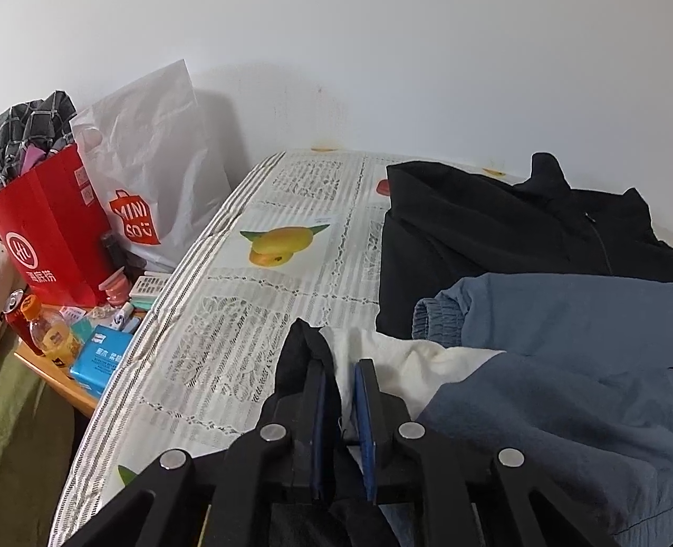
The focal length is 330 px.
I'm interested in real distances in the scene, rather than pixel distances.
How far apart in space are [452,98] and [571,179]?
229 mm

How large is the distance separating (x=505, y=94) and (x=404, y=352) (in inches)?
15.62

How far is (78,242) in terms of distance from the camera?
400mm

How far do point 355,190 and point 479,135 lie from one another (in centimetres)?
20.8

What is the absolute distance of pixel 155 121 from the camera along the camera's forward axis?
1.160 feet

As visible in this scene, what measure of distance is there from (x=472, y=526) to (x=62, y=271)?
598mm

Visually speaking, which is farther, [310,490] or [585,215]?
[585,215]

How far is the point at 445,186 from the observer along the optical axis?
1.020 feet

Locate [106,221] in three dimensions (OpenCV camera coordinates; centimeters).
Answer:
(-39.4, -9.3, 45.2)

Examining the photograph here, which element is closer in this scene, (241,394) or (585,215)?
(241,394)

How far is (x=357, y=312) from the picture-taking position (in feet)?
0.784

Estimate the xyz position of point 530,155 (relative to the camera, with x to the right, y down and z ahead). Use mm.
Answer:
(282, -176, 395)

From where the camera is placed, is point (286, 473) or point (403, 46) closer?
point (286, 473)

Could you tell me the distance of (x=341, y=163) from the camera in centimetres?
41.5

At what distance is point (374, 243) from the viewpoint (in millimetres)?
296

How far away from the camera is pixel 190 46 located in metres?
0.368

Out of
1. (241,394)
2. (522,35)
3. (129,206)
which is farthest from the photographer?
(129,206)

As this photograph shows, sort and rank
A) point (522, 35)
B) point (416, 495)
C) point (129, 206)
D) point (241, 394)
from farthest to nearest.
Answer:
point (129, 206), point (522, 35), point (241, 394), point (416, 495)

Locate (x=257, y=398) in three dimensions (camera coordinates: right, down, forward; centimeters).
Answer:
(-5.0, 7.7, 18.8)

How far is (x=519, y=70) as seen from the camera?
322 millimetres

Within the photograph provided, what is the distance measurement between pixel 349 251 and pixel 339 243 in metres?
0.013

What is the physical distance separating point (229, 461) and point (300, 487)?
18 millimetres

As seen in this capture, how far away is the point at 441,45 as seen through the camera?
0.328 meters
